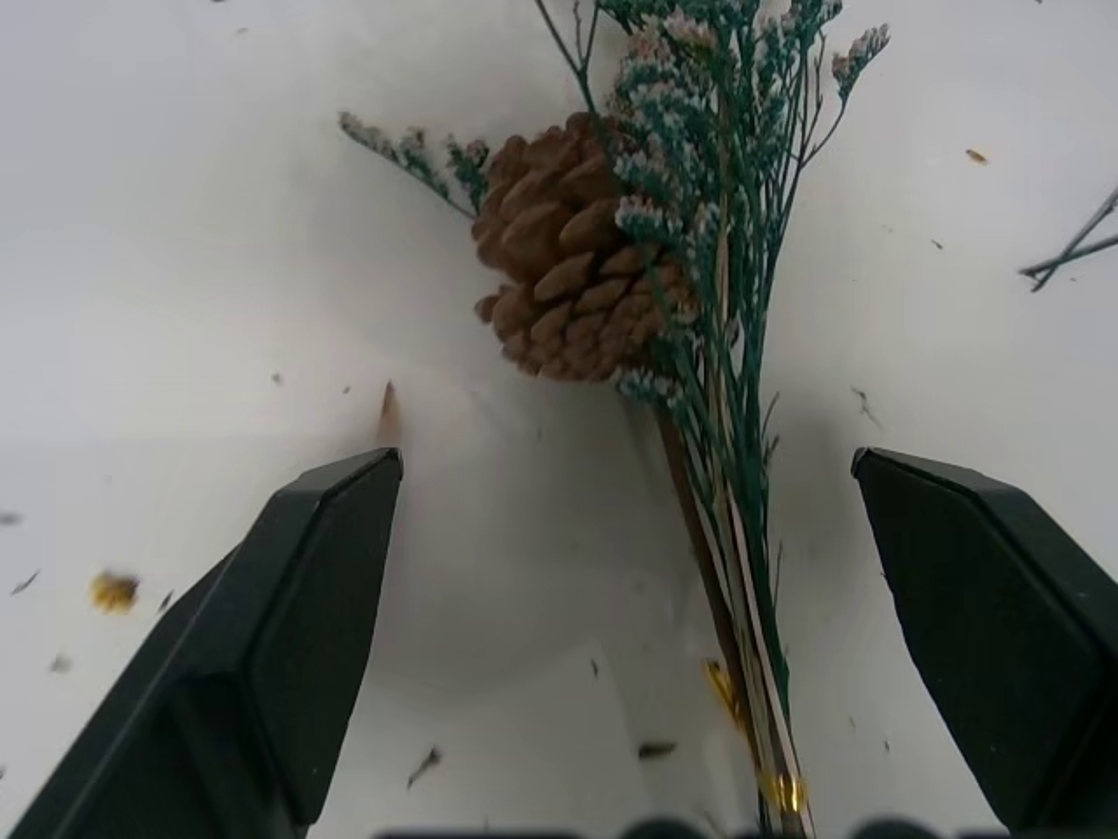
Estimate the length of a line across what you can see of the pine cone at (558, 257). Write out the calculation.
Actual size ≈ 2.4 cm
Opposite edges: (476, 306), (614, 224)
Size in the image = √((614 - 476)² + (306 - 224)²) = 161 px
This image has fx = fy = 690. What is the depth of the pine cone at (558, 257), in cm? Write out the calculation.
Depth = focal length × actual size / size in the image = 690 × 2.4 / 161 = 10.3 cm
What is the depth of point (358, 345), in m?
0.117
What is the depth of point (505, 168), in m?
0.106
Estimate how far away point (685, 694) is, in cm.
10.8
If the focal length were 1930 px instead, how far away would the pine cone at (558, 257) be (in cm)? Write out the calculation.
Depth = focal length × actual size / size in the image = 1930 × 2.4 / 161 = 28.8 cm
